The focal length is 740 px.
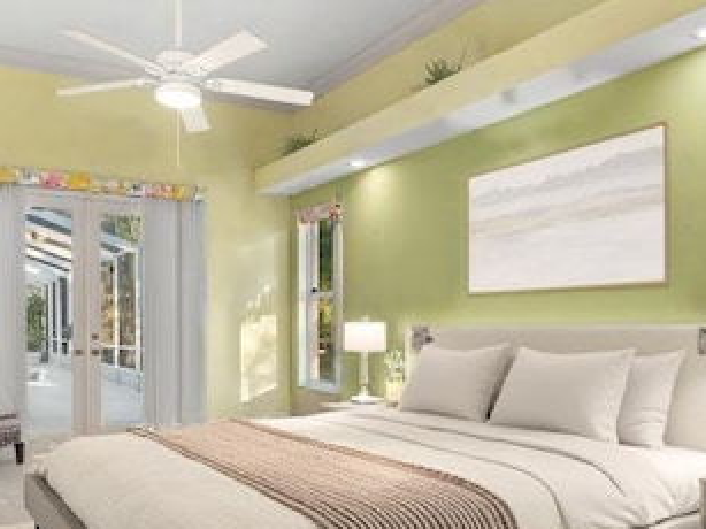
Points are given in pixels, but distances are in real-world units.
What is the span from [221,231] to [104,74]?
1682 millimetres

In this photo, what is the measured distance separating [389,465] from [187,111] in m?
2.33

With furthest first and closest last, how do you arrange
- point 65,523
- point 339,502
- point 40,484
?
point 40,484 → point 65,523 → point 339,502

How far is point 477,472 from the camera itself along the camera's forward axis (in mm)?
2714

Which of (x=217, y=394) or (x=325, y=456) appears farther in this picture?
(x=217, y=394)

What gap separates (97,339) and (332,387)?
6.97 ft

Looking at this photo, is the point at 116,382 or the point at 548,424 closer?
the point at 548,424

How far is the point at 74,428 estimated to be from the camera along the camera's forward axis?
6.41 m

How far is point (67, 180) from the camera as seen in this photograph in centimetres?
641

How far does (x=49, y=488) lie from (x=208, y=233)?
3868mm

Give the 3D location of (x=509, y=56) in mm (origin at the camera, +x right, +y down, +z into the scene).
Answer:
(880, -1155, 4240)

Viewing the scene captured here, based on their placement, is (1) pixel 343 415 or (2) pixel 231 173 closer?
(1) pixel 343 415

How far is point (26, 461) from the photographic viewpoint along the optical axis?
5892 millimetres

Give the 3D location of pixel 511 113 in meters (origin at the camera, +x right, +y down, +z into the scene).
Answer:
(1.00, -0.94, 4.74)

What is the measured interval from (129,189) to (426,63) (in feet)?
9.42

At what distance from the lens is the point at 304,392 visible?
22.9ft

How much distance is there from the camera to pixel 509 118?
15.8 feet

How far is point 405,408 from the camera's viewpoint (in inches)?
178

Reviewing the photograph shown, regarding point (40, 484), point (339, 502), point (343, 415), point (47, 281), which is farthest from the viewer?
point (47, 281)

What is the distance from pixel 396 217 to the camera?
19.5 feet

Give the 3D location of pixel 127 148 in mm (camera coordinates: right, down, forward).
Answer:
(-2014, -1020, 6757)

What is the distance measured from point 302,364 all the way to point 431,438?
148 inches

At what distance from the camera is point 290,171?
21.8 feet
